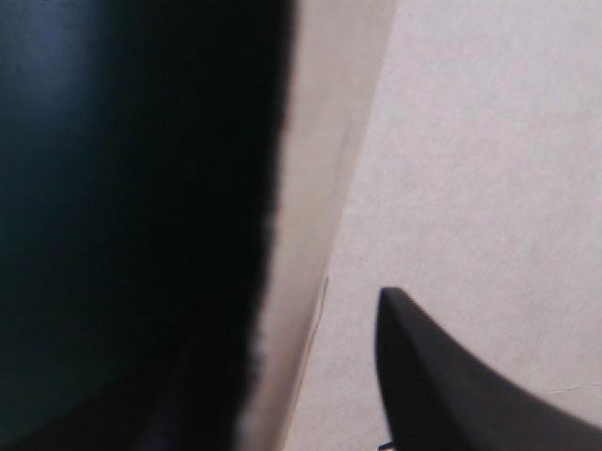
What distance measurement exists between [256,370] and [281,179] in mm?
63

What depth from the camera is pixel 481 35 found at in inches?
6.73

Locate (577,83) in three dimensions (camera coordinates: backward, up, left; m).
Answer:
(-0.215, 0.055, -0.128)

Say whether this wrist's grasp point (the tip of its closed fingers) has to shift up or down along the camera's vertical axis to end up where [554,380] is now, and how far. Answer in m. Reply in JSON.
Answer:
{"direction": "down", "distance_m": 0.087}

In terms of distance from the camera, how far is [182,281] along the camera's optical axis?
12.9 centimetres

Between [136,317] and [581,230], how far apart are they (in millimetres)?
245

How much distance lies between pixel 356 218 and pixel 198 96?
74 mm

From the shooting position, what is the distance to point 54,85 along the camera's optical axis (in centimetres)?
10.3

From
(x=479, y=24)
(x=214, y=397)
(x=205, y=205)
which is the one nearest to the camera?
(x=214, y=397)

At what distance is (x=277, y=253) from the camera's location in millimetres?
145

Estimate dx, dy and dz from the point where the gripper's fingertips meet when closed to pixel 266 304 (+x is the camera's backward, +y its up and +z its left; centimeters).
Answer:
(-2.8, -0.1, 1.1)

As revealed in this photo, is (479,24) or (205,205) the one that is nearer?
(205,205)

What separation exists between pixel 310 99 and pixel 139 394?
9.4 centimetres

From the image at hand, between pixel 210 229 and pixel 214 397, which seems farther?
pixel 210 229

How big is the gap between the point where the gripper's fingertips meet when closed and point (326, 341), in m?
0.064

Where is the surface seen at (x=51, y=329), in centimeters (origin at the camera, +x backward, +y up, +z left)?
(-11.8, -3.2, 6.2)

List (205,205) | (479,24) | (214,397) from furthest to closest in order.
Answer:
(479,24)
(205,205)
(214,397)

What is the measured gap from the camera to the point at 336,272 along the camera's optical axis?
0.557ft

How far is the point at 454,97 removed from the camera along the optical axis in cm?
17.4

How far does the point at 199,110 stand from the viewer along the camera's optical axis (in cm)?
12.1

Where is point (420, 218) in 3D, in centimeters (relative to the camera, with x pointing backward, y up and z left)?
(-18.7, -0.6, -5.0)

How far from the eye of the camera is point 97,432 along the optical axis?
62mm

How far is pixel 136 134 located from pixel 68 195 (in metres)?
0.021

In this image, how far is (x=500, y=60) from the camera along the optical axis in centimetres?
18.2

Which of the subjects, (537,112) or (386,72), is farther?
(537,112)

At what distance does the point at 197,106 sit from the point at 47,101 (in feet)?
0.110

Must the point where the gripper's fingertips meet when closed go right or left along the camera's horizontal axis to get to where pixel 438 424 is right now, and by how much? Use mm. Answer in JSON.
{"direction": "right", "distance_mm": 20}
